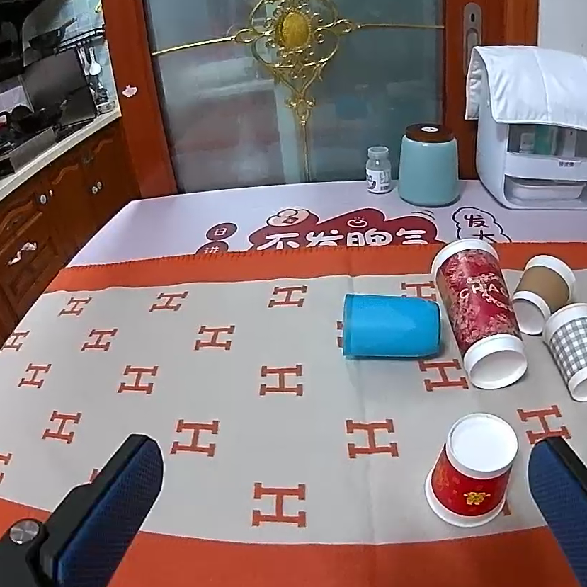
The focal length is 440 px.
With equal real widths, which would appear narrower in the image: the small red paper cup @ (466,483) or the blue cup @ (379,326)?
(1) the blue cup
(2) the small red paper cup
1
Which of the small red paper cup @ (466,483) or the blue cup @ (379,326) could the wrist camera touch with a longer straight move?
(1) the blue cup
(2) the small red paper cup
1
